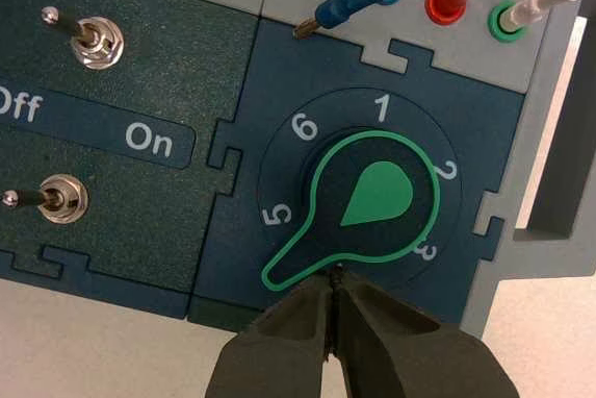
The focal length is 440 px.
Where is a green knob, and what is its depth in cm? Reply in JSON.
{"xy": [379, 201], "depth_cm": 14.0}
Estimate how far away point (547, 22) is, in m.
0.160
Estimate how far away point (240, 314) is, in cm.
16.2
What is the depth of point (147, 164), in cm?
15.3
